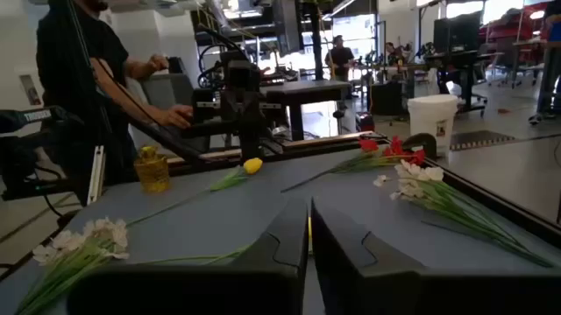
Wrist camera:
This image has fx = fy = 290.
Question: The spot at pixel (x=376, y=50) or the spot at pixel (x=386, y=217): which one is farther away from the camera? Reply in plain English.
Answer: In this photo, of the spot at pixel (x=376, y=50) and the spot at pixel (x=386, y=217), the more distant one is the spot at pixel (x=376, y=50).

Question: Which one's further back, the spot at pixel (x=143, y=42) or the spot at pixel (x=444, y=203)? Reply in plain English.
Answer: In this photo, of the spot at pixel (x=143, y=42) and the spot at pixel (x=444, y=203), the more distant one is the spot at pixel (x=143, y=42).

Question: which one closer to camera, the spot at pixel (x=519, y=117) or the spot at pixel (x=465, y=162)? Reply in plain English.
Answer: Between the spot at pixel (x=519, y=117) and the spot at pixel (x=465, y=162), the one more in the foreground is the spot at pixel (x=465, y=162).

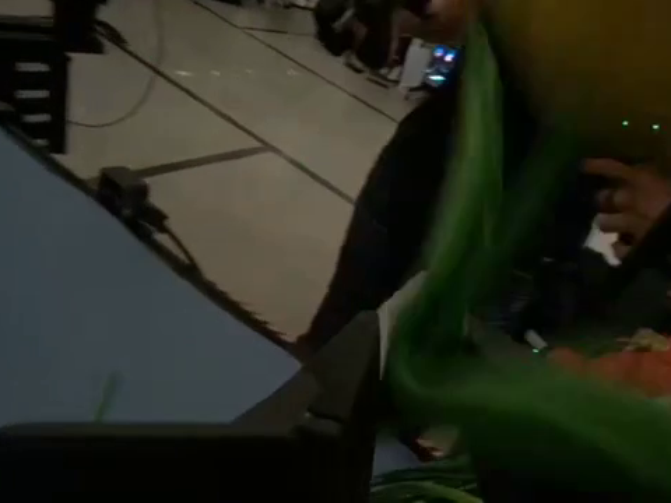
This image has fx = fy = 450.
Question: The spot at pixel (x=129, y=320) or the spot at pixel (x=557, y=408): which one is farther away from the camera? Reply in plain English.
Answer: In this photo, of the spot at pixel (x=129, y=320) and the spot at pixel (x=557, y=408), the more distant one is the spot at pixel (x=129, y=320).

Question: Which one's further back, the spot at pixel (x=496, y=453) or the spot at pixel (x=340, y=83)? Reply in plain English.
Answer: In this photo, of the spot at pixel (x=496, y=453) and the spot at pixel (x=340, y=83), the more distant one is the spot at pixel (x=340, y=83).

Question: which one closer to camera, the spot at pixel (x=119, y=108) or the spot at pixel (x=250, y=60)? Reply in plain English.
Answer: Between the spot at pixel (x=119, y=108) and the spot at pixel (x=250, y=60), the one more in the foreground is the spot at pixel (x=119, y=108).

